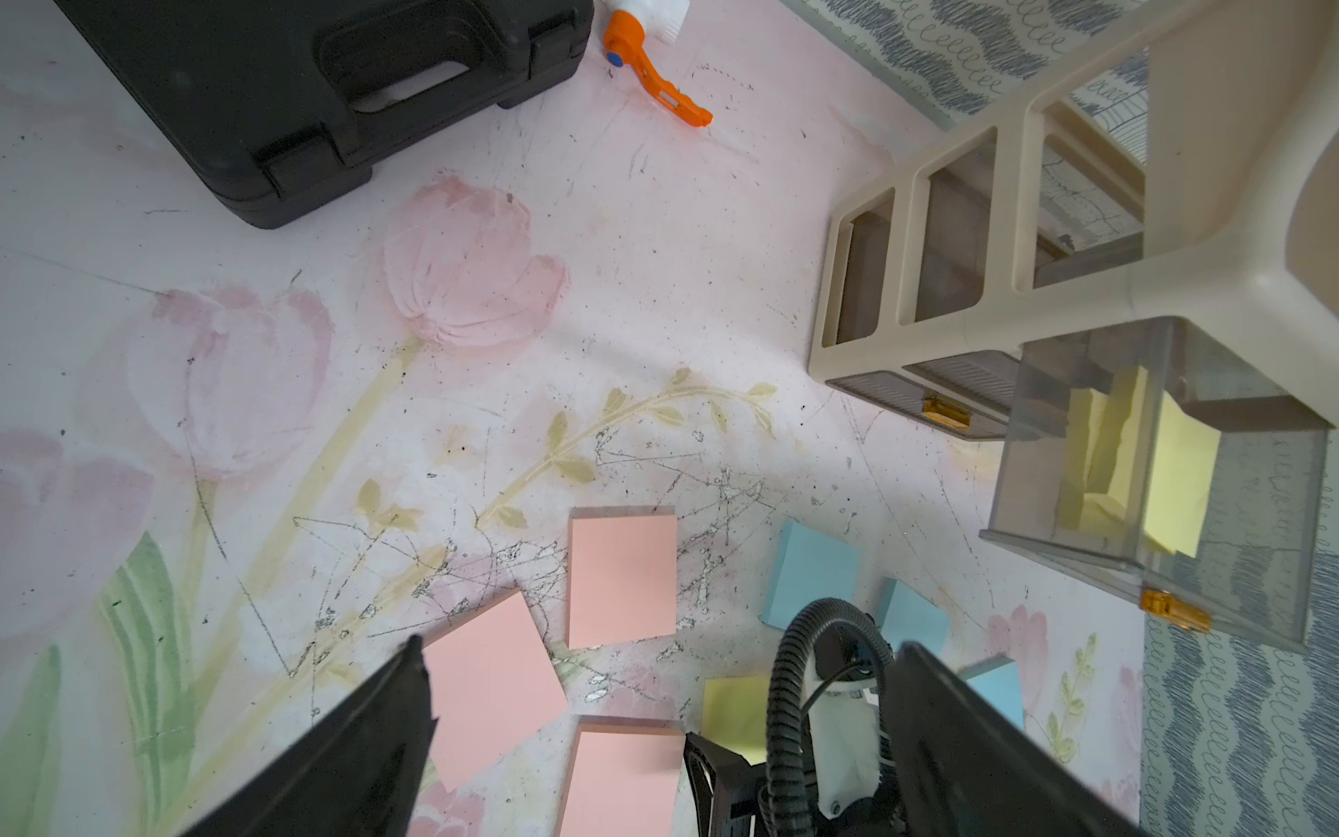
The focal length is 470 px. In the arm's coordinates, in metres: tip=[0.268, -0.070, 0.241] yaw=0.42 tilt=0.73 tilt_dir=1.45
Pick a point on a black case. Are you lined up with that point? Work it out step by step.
Black case: pixel (244, 74)
Going straight down, the gripper lands at: (515, 540)
Gap right in the picture ≈ -0.133 m
Gap up in the picture ≈ 0.205 m
Picture right, in the arm's axes = (cos(yaw), sin(yaw)) = (cos(0.42), sin(0.42)) = (0.913, 0.408)
Picture up, in the arm's axes = (-sin(yaw), cos(yaw)) = (-0.408, 0.913)
Move = gap right * picture right + gap up * picture up = -0.133 * (0.913, 0.408) + 0.205 * (-0.408, 0.913) = (-0.205, 0.133) m
Target = tip + move = (0.268, -0.070) + (-0.205, 0.133) = (0.063, 0.063) m
Length of the move = sqrt((-0.205)^2 + 0.133^2) = 0.244 m
Lined up (within 0.02 m)? 0.244 >= 0.02, so no
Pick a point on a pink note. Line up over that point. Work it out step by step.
Pink note: pixel (495, 684)
Going straight down, the gripper lands at: (515, 540)
Gap right in the picture ≈ -0.010 m
Gap up in the picture ≈ -0.078 m
Picture right, in the arm's axes = (cos(yaw), sin(yaw)) = (cos(0.42), sin(0.42)) = (0.913, 0.408)
Picture up, in the arm's axes = (-sin(yaw), cos(yaw)) = (-0.408, 0.913)
Move = gap right * picture right + gap up * picture up = -0.010 * (0.913, 0.408) + (-0.078) * (-0.408, 0.913) = (0.023, -0.075) m
Target = tip + move = (0.268, -0.070) + (0.023, -0.075) = (0.291, -0.145) m
Length of the move = sqrt(0.023^2 + (-0.075)^2) = 0.078 m
Lined up already (within 0.02 m)? 0.078 >= 0.02, so no
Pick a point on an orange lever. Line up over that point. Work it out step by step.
Orange lever: pixel (625, 36)
Going straight down, the gripper lands at: (515, 540)
Gap right in the picture ≈ 0.060 m
Gap up in the picture ≈ 0.327 m
Picture right, in the arm's axes = (cos(yaw), sin(yaw)) = (cos(0.42), sin(0.42)) = (0.913, 0.408)
Picture up, in the arm's axes = (-sin(yaw), cos(yaw)) = (-0.408, 0.913)
Move = gap right * picture right + gap up * picture up = 0.060 * (0.913, 0.408) + 0.327 * (-0.408, 0.913) = (-0.079, 0.323) m
Target = tip + move = (0.268, -0.070) + (-0.079, 0.323) = (0.189, 0.253) m
Length of the move = sqrt((-0.079)^2 + 0.323^2) = 0.333 m
Lined up already (within 0.02 m)? 0.333 >= 0.02, so no
